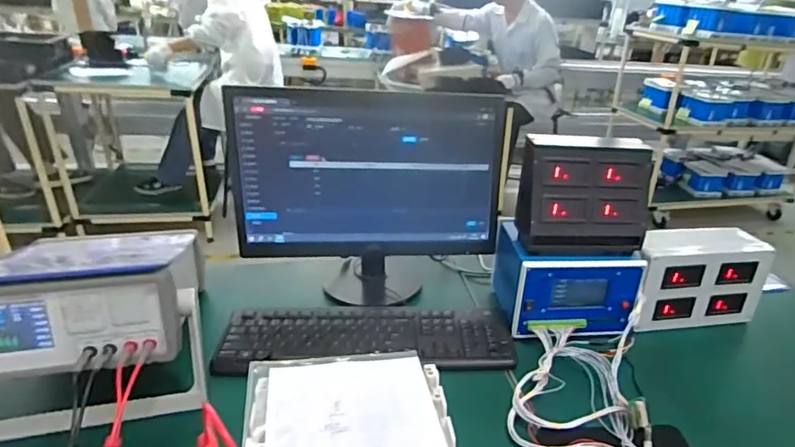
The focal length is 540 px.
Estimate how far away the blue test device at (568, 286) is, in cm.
93.2
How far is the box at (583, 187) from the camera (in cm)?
85.5
